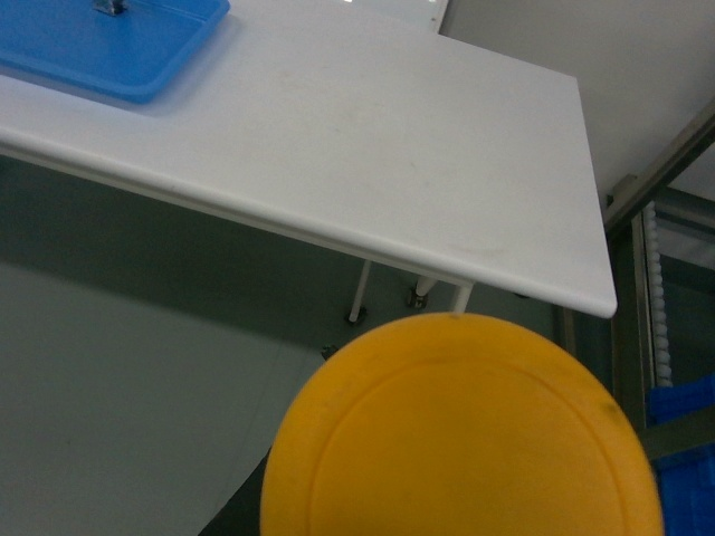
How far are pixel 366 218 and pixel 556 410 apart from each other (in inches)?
16.05

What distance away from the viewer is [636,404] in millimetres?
971

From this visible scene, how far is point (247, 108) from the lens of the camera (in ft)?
1.758

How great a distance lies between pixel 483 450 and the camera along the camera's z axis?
0.075m

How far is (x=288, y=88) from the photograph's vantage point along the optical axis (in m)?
0.575

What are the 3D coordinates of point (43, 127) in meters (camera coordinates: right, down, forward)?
(-0.324, -0.154, 0.454)

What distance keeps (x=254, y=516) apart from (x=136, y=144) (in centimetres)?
48.0

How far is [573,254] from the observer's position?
0.509m

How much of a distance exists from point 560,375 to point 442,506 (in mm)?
32

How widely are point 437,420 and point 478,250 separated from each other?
42.2 centimetres

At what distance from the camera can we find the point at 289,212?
459 millimetres

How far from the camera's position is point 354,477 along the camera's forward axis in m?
0.072

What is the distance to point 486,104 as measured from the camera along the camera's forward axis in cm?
64.8

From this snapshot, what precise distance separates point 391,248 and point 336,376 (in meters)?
0.389

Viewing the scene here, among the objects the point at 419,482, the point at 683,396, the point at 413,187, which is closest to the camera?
the point at 419,482

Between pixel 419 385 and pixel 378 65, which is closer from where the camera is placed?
pixel 419 385

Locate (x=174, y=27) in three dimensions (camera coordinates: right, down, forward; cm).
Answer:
(-24.7, -33.2, 58.6)

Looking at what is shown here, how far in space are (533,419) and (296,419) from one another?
4.1 cm

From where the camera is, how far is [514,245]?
49.8 centimetres

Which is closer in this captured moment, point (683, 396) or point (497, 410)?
point (497, 410)

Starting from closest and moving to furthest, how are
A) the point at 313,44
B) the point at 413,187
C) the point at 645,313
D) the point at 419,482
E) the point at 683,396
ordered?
the point at 419,482 < the point at 413,187 < the point at 313,44 < the point at 683,396 < the point at 645,313

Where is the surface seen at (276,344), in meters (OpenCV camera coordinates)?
(-0.220, 0.166, 1.139)

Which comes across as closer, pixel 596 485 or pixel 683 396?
pixel 596 485
